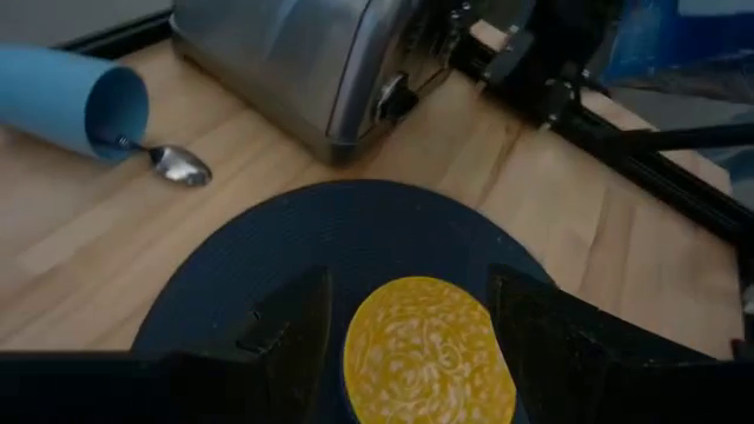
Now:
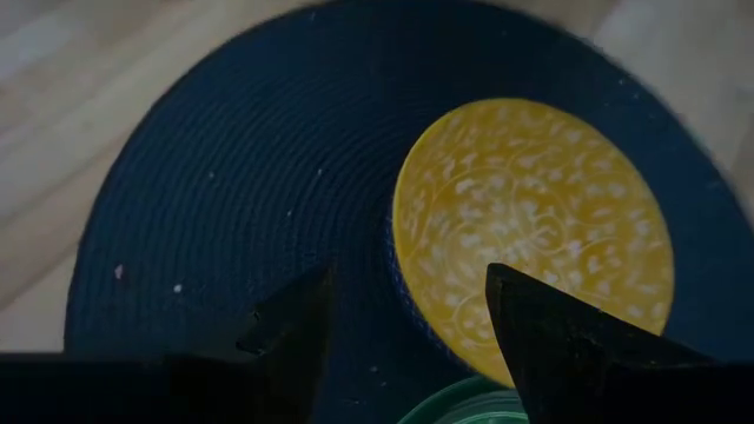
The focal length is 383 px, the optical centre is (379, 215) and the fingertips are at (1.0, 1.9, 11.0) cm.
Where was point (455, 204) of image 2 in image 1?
[386, 340]
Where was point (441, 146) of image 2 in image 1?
[375, 304]
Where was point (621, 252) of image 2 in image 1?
[491, 371]
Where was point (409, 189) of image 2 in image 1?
[355, 333]
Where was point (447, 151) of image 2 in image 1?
[379, 306]
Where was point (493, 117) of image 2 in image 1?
[406, 286]
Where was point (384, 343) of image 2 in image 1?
out of view
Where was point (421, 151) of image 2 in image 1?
[361, 313]
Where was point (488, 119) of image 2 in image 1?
[403, 287]
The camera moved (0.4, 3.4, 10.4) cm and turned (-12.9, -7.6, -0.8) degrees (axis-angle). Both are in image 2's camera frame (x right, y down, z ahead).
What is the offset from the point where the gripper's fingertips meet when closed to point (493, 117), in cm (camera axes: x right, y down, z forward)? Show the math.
Match in image 1: (406, 286)
Lens distortion: small
Corrected for the turn = (406, 286) rotated by (12.9, 7.6, 0.8) degrees = (457, 200)
Disparity in y = 200 − 117 = 83 px
Pixels from centre = 200 − 215 = -15 px
Depth = (focal length × move down − pixels from centre × move ahead) ÷ disparity = (383 × 3.4 − (-15) × 10.4) ÷ 83 = (1302.2 − (-156)) ÷ 83 = 1458.2 ÷ 83 = 17.6 cm
Right of the camera = (x − centre x) × depth ÷ focal length = (493 − 379) × 17.6 ÷ 383 = 5.2 cm
Down from the camera = (y − centre y) × depth ÷ focal length = (117 − 215) × 17.6 ÷ 383 = -4.5 cm
Offset = (right, down, depth) − fingertips = (5.2, -4.5, 17.6) − (1.0, 1.9, 11.0) = (4.2, -6.4, 6.6) cm
Between the fingers? no
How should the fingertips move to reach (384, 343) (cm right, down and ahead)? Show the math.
Match in image 1: out of view, so can't triangulate
Estimated depth ≈ 18.4 cm
Right of the camera = (x − centre x) × depth ÷ focal length = (384 − 379) × 18.4 ÷ 383 = 0.2 cm
Down from the camera = (y − centre y) × depth ÷ focal length = (343 − 215) × 18.4 ÷ 383 = 6.1 cm
Offset = (right, down, depth) − fingertips = (0.2, 6.1, 18.4) − (1.0, 1.9, 11.0) = (-0.8, 4.2, 7.4) cm
Between the fingers? no
